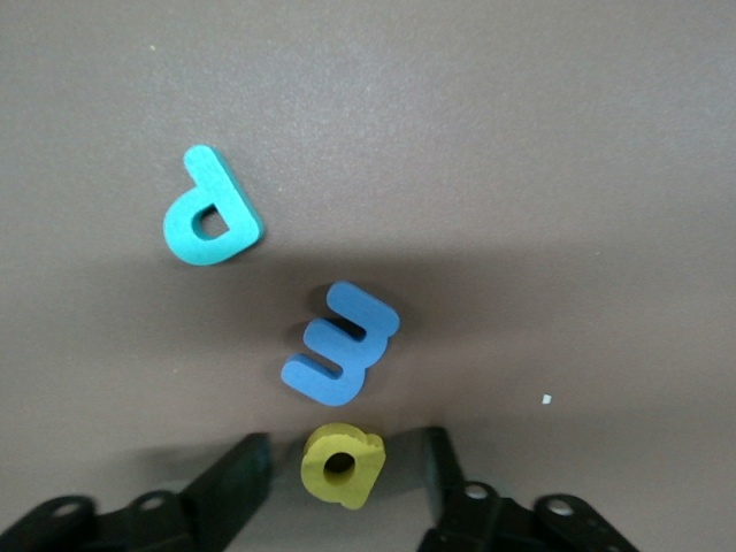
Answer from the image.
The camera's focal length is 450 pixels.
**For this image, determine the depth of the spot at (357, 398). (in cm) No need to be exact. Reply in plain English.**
The spot at (357, 398) sits 15 cm from the camera.

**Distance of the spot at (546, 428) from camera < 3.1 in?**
No.

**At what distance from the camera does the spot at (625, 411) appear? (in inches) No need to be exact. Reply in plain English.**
From the viewpoint of this photo, the spot at (625, 411) is 6 in away.

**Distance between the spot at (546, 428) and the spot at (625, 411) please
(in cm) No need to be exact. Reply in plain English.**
distance from the spot at (546, 428) to the spot at (625, 411) is roughly 3 cm

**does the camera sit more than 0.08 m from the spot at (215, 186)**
Yes.

